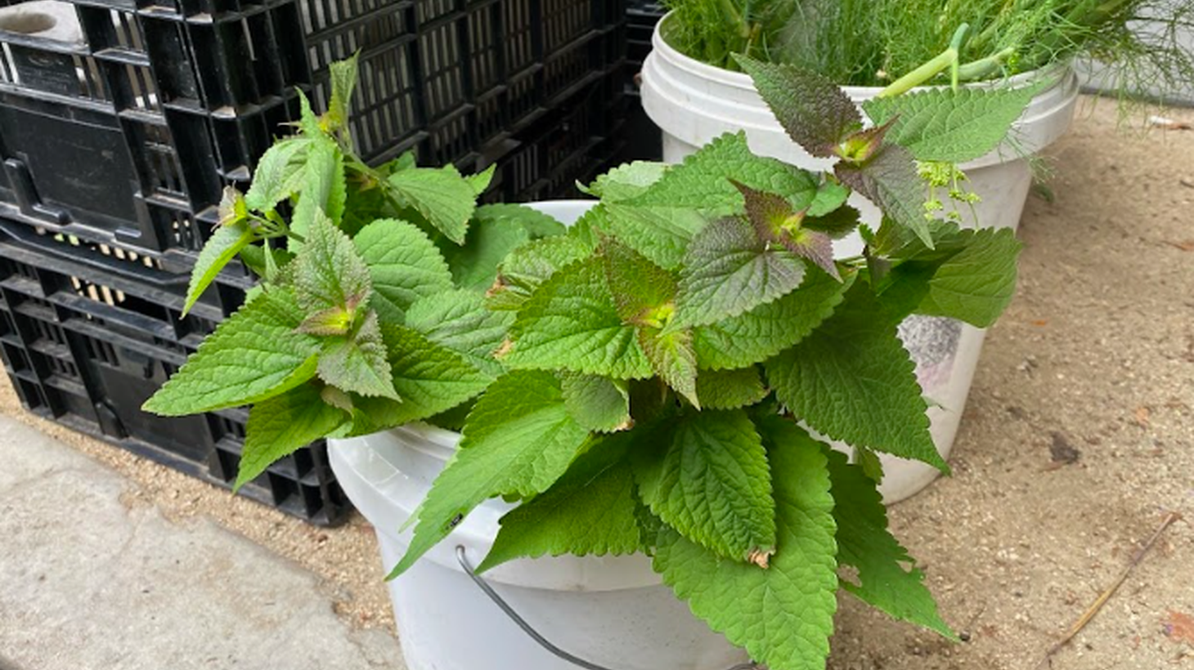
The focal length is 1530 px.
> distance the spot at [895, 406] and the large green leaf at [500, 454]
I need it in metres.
~0.220 metres
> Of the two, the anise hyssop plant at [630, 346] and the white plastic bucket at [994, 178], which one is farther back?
The white plastic bucket
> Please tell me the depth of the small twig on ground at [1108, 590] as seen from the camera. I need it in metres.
~1.297 metres
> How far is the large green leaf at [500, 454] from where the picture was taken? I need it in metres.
~0.844 metres
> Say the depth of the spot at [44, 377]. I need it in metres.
~1.458 metres
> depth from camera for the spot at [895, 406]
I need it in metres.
~0.849 metres
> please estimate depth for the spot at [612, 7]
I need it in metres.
~1.494 metres
